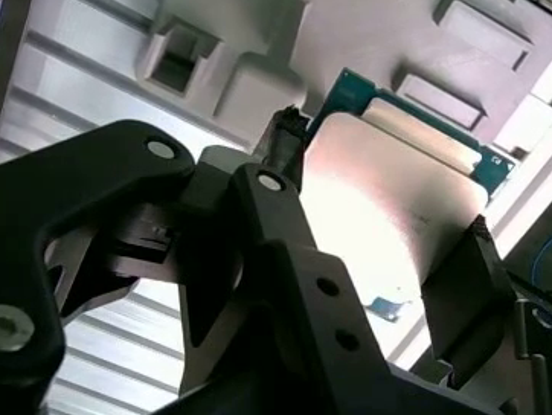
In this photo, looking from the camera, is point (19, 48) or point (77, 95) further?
point (77, 95)

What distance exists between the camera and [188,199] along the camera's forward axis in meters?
0.111

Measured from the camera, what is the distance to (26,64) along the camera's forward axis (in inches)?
15.26

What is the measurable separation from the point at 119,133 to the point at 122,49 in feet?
0.944

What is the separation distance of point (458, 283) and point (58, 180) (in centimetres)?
9.4

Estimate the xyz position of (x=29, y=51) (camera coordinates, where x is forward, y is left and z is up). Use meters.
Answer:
(0.383, 0.149, 0.095)

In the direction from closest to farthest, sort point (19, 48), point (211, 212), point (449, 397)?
point (449, 397)
point (211, 212)
point (19, 48)

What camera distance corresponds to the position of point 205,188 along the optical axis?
0.382ft

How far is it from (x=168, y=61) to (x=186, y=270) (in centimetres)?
26.5

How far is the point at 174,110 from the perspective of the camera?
0.396 metres

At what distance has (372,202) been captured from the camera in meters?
0.154

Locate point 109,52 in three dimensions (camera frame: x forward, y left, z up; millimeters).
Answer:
(380, 101, 94)

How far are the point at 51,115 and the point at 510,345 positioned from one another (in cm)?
35.8

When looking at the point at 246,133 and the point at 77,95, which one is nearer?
the point at 246,133

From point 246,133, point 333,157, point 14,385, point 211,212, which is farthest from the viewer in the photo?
point 246,133

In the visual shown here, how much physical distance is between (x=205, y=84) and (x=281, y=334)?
300 millimetres

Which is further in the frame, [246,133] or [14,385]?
[246,133]

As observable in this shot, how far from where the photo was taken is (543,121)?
37.6 cm

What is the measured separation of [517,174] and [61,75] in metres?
0.301

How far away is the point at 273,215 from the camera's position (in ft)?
0.346

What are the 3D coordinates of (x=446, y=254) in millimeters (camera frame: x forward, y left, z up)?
(154, -44, -12)

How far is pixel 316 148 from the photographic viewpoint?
0.500ft

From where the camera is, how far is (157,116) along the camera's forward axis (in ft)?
1.307
